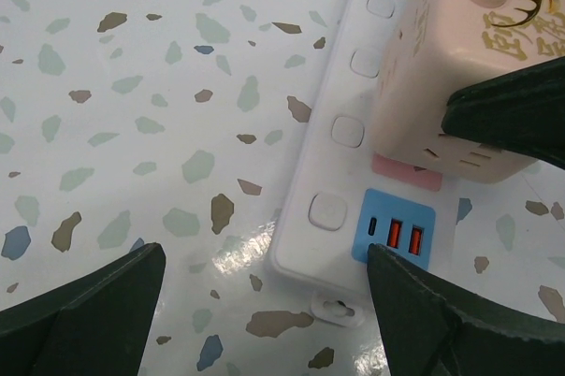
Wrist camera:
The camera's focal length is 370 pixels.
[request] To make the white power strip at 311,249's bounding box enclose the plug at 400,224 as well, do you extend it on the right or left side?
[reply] right
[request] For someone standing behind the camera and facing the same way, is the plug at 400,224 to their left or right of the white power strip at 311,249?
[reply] right
